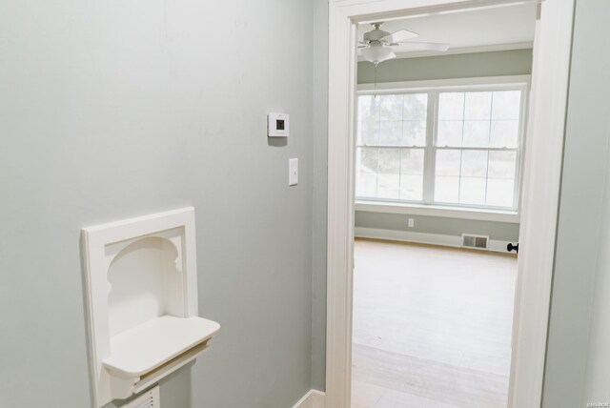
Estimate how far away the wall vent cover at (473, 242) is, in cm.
564.5
